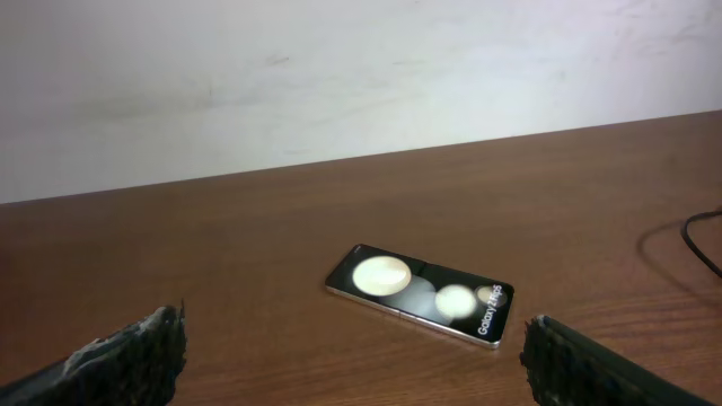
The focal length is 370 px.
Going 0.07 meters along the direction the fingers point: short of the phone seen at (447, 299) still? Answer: Yep
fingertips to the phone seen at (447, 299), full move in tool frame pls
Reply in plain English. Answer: Shift 0.076 meters to the right, 0.145 meters down and 0.181 meters forward.
